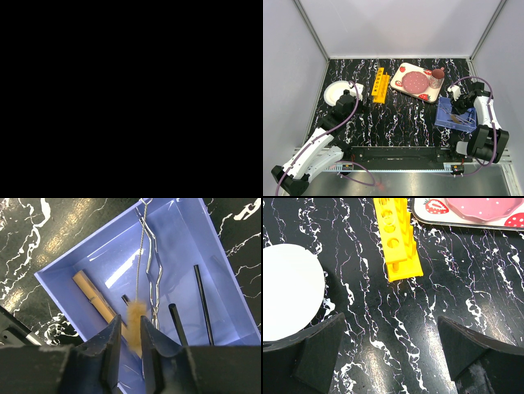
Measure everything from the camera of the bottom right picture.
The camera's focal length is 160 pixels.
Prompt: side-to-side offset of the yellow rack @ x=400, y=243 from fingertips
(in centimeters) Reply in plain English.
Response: Roughly 1.1 centimetres to the right.

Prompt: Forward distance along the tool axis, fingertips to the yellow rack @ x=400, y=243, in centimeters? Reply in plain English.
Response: Approximately 17.5 centimetres.

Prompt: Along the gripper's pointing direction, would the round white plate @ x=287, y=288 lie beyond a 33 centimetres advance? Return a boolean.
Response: False

